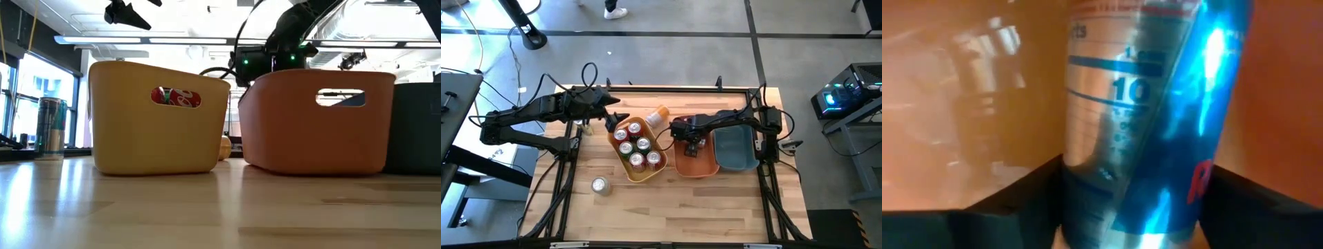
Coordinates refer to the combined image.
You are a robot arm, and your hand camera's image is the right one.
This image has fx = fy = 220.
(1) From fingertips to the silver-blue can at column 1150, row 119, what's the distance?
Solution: around 2.0 in
